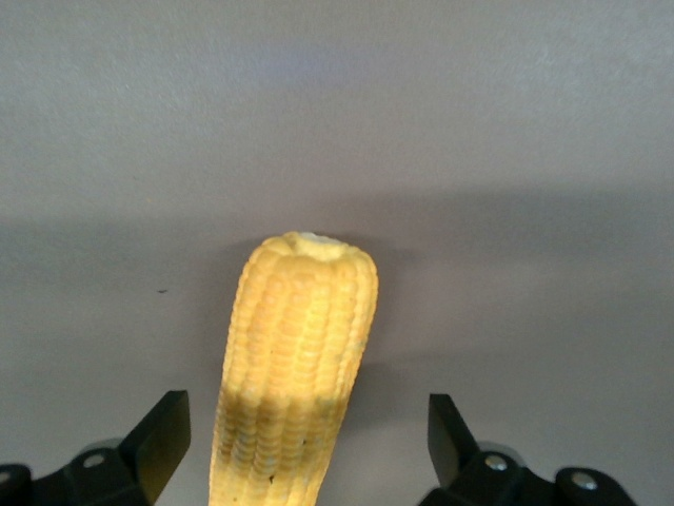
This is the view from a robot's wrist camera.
Operator: How far is the corn seen at x=300, y=337 from where the picture was taken, in meters?
Robot: 0.133 metres
Operator: How far is the spot at x=475, y=106 from where the picture was taken, in meters?
Robot: 0.159 metres
Operator: How far is the spot at x=345, y=181 from where the picture was taken, in meters?
Robot: 0.166 metres
Operator: How far is the spot at x=628, y=61 from where the picture was taken, in meters?
Robot: 0.155 metres
Operator: How far is the spot at x=272, y=216 from where the picture was taken, in meters?
Robot: 0.170 metres
Operator: How far is the spot at x=65, y=451 from where the picture was taken, in meters?
Robot: 0.198 metres
Operator: what depth is the spot at x=283, y=466 at
Measure in meters.
Robot: 0.148 metres
